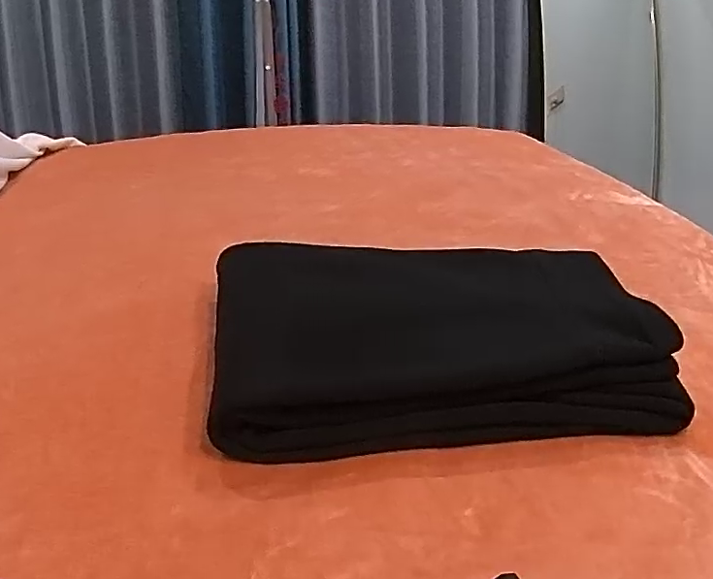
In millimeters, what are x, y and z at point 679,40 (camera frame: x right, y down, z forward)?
(1160, -940, 1797)

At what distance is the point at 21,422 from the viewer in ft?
1.074

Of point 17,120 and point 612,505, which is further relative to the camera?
point 17,120

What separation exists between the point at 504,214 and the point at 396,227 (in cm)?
16.3

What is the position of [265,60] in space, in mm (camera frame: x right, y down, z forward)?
(-254, -724, 1777)

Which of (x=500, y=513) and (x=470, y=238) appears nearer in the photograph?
(x=500, y=513)

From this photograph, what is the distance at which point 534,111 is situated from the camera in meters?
1.999

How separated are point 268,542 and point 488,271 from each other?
10.23 inches

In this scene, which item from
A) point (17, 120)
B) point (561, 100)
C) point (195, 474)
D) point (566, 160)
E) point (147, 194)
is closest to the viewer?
point (195, 474)

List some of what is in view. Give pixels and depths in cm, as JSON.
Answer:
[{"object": "orange bedspread", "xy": [76, 511], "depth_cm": 25.9}, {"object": "folded pants", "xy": [447, 351], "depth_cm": 33.7}, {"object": "orange blanket", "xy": [56, 453], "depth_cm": 30.2}]

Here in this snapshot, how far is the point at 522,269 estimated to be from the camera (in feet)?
1.435

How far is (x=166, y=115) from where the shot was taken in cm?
180.6

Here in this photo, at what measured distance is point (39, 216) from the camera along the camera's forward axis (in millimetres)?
781

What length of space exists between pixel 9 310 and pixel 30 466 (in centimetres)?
25.2

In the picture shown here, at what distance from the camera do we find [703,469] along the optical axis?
12.06 inches

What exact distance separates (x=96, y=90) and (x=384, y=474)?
183.3 centimetres

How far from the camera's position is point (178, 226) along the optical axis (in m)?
0.693

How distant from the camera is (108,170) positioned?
105.7 cm
